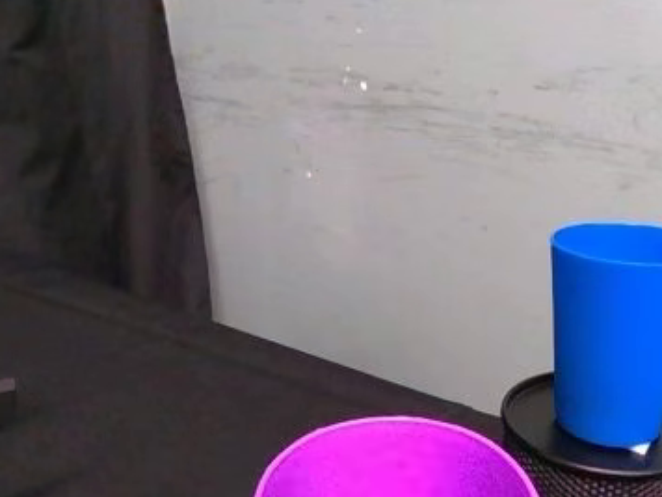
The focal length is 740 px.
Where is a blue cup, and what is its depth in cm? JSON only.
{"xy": [629, 280], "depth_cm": 26.7}
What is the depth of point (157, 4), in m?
0.888
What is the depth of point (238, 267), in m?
1.049
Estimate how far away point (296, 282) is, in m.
0.983
